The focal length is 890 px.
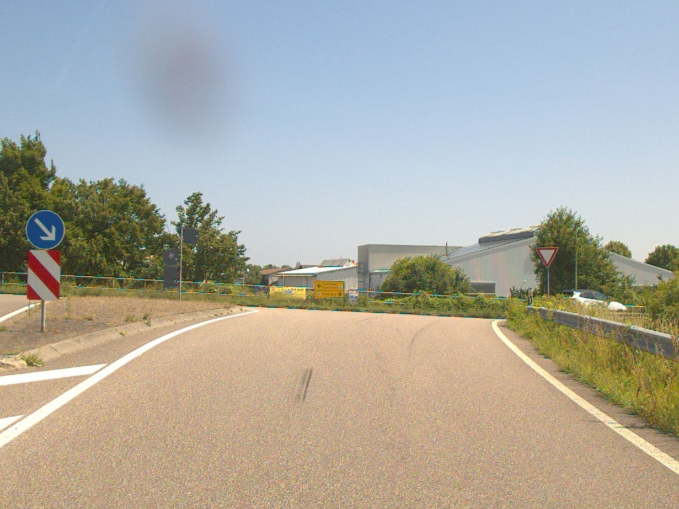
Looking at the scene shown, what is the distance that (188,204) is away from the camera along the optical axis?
5587cm

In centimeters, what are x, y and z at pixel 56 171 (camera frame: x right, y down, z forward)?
(-1725, -485, 5443)

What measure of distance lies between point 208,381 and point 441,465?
4.51m

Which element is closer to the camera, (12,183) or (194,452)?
(194,452)

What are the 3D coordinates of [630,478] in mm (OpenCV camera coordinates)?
(2124, 1558, 6479)

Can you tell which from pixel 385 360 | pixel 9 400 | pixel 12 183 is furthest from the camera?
pixel 12 183

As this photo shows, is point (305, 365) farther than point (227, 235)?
No

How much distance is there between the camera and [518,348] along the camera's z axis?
17192 mm

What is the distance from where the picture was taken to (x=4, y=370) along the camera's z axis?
10.7 metres

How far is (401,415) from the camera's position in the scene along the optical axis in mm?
8748

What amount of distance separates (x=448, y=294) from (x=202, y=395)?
153 ft

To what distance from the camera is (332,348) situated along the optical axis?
14.7 metres

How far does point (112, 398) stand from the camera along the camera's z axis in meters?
9.16

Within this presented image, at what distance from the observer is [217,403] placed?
9.14 meters

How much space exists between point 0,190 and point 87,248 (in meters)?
7.34

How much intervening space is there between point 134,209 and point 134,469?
5017cm

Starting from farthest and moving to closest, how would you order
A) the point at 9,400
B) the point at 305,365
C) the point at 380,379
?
the point at 305,365
the point at 380,379
the point at 9,400

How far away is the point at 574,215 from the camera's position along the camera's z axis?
5887 centimetres

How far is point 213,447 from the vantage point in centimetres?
710

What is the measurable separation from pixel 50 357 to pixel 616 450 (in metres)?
7.63

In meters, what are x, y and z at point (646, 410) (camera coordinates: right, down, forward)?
(3.26, 1.58, 9.43)

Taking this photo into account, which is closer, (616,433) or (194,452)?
(194,452)

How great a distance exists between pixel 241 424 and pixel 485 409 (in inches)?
108
